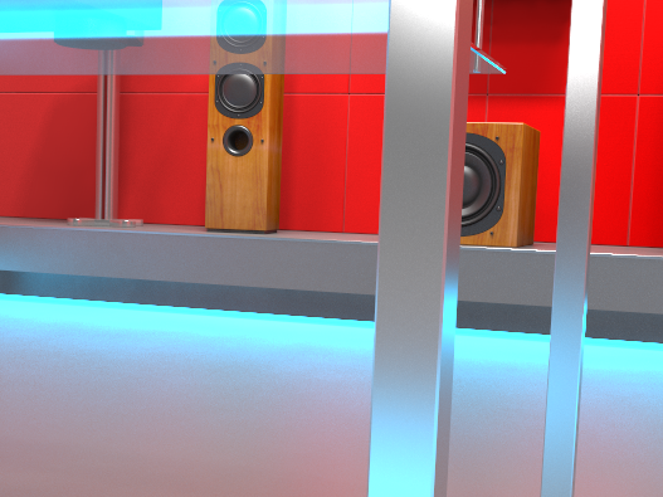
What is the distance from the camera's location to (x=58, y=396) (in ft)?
6.46

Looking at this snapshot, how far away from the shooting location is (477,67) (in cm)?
89

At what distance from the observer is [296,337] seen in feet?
9.73

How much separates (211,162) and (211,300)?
17.5 inches

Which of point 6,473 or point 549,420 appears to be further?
point 6,473

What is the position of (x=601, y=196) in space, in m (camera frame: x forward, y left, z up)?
(3.80, -0.91, 0.17)

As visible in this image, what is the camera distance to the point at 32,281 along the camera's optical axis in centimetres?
383

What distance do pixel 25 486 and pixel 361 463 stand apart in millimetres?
469

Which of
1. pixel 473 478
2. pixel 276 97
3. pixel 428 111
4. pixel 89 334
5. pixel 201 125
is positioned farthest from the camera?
pixel 201 125

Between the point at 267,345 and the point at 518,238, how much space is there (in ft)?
3.03

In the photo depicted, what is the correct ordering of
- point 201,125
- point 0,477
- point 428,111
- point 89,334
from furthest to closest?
point 201,125, point 89,334, point 0,477, point 428,111

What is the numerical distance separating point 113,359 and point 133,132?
2.04 m

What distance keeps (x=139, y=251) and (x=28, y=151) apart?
4.14ft

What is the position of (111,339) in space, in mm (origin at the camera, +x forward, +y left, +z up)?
(2784, 555, -228)

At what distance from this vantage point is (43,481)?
4.55ft

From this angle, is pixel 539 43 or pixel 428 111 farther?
pixel 539 43

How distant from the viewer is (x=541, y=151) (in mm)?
3862

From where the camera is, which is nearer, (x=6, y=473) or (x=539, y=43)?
(x=6, y=473)

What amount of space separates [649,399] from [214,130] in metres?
1.86

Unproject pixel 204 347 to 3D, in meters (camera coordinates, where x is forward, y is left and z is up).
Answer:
(2.69, 0.31, -0.24)

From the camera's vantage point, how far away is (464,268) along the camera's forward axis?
3.15 m

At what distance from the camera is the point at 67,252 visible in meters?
3.55

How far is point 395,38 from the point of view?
0.40 m
